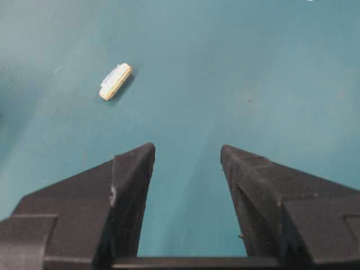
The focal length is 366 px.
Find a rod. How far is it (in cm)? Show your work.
Location: (115, 81)
Edge pixels: (101, 97), (127, 64)
Apparent size = √((127 − 101)² + (97 − 64)²) = 42 px
Real size ≈ 2.5 cm
Distance from the camera = focal length × real size / apparent size = 366 × 2.5 / 42 = 21.8 cm
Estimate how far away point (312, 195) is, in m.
0.082
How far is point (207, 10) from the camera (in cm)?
23.7
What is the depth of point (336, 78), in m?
0.240
